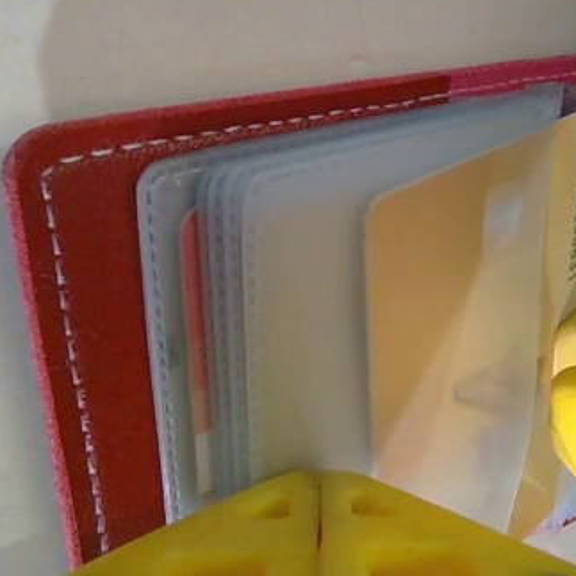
1. What's the offset between my fingertips and the orange-tan credit card at pixel (452, 302), per axis of my own frame?
0.7 in right, 0.8 in up, 0.7 in forward
